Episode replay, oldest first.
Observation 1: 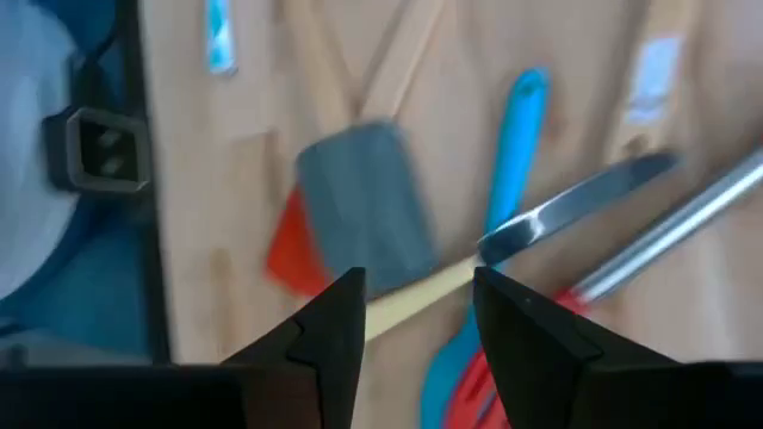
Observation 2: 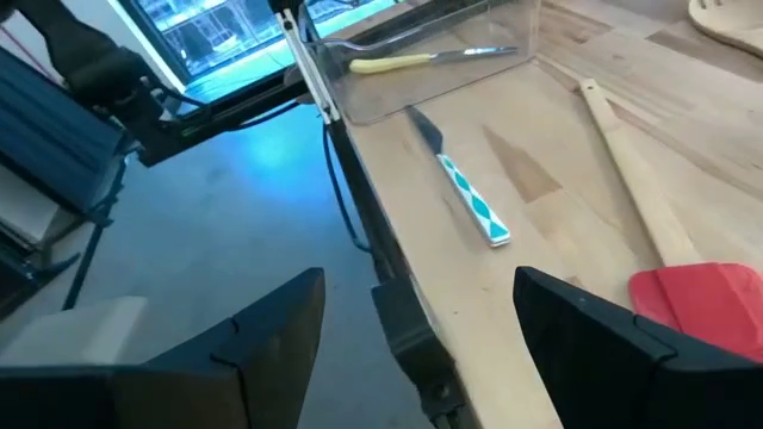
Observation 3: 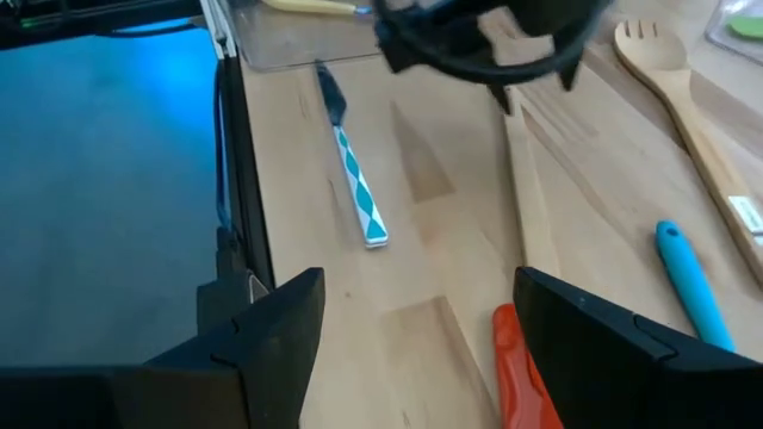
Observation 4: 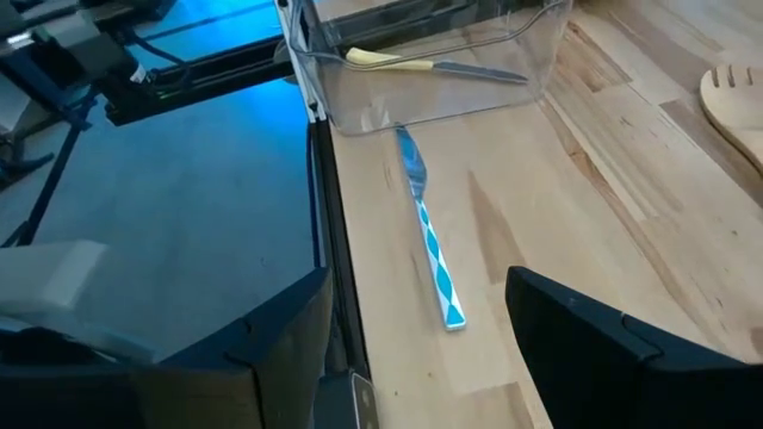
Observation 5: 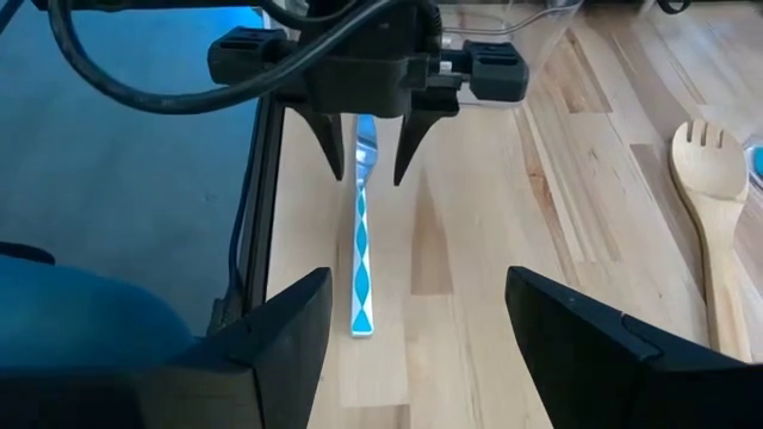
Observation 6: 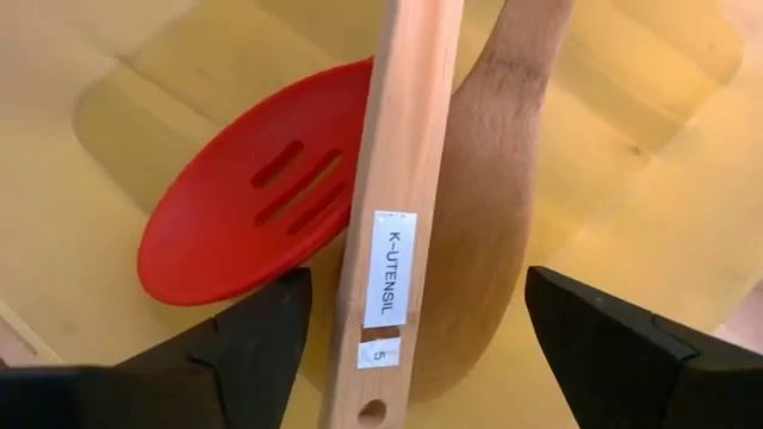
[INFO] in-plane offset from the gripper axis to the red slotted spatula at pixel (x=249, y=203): 5.3 cm to the left, 1.7 cm up
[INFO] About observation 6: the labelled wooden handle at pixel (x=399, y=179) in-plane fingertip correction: 0.8 cm to the left, 3.0 cm up
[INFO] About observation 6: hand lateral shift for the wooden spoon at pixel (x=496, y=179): 2.3 cm to the right
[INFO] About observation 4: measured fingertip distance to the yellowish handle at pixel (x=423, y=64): 39.8 cm
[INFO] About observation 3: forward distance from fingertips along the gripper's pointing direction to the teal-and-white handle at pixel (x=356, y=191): 15.9 cm
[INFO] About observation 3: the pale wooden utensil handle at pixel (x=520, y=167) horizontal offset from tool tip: 8.8 cm to the right
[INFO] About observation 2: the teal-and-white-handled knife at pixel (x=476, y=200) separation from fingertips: 20.4 cm
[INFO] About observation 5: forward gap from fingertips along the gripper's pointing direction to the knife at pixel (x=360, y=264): 14.9 cm
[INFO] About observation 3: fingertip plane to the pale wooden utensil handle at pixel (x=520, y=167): 18.6 cm
